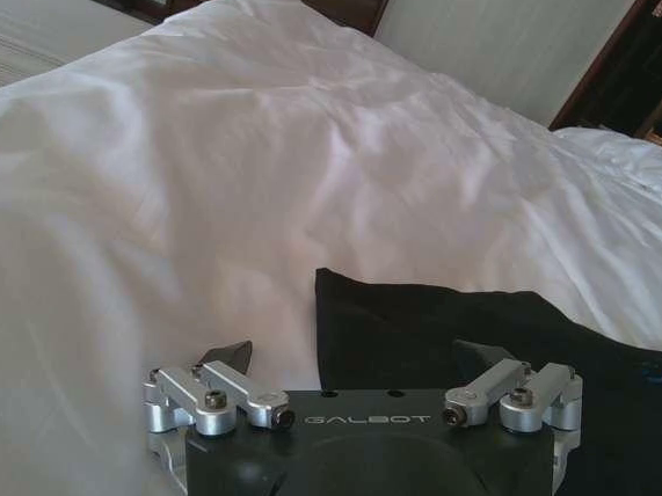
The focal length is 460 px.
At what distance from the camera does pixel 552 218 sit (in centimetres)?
53.9

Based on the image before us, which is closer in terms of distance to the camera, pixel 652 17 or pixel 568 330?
pixel 568 330

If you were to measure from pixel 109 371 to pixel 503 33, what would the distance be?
3526mm

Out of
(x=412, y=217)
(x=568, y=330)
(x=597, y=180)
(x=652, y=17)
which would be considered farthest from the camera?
(x=652, y=17)

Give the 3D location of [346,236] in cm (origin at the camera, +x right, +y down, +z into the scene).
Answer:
(1.1, -0.8, 32.2)

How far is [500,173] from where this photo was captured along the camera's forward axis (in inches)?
23.28

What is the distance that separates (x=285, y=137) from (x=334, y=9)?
249.8 cm

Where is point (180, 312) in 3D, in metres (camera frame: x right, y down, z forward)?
(-0.065, 0.028, 0.199)

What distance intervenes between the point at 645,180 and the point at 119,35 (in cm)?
139.6

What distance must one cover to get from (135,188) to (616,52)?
3651 mm

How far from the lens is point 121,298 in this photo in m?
0.18

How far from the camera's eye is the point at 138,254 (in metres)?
0.20

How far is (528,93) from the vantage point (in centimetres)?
330.4

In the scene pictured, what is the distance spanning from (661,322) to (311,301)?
0.37 metres

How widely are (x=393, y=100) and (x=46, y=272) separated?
2.223 ft

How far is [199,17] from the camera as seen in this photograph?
1.964 ft

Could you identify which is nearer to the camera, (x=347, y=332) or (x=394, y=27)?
(x=347, y=332)

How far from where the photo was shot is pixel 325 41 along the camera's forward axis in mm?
950

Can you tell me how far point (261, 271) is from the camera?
256mm

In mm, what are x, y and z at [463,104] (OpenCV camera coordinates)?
(297, -322, 1025)

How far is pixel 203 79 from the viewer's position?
1.359 feet

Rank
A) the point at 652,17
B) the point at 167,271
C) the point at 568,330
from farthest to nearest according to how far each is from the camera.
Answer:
the point at 652,17 > the point at 568,330 > the point at 167,271

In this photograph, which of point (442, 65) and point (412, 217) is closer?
point (412, 217)
